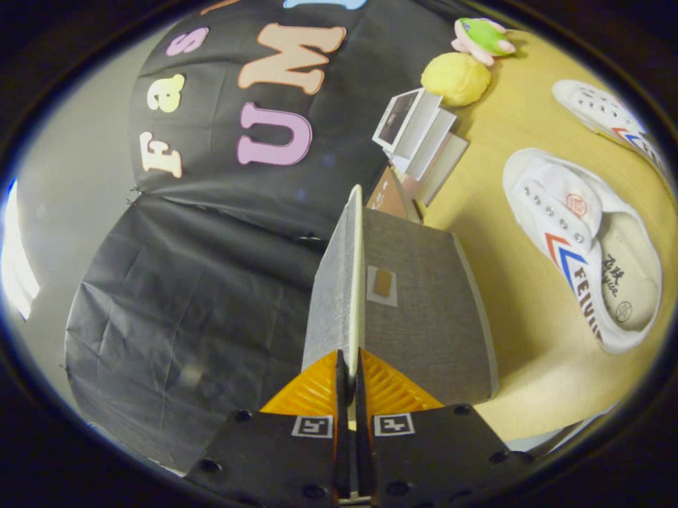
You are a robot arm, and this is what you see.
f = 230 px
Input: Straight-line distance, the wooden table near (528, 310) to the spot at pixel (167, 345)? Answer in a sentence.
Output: That's roughly 41.2 in.
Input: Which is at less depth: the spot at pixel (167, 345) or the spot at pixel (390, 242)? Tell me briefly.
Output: Closer: the spot at pixel (390, 242)
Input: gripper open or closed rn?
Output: Looks closed or nearly closed
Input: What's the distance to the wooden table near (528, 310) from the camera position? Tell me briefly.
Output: Somewhere near 6.8 in.
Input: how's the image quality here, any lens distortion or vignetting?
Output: Strong fisheye distortion with dark vignetted corners, but the scene is bright enough to make out.
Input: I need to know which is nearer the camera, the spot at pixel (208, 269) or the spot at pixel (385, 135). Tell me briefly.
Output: Looks like the spot at pixel (385, 135).
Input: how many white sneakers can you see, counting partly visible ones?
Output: Two
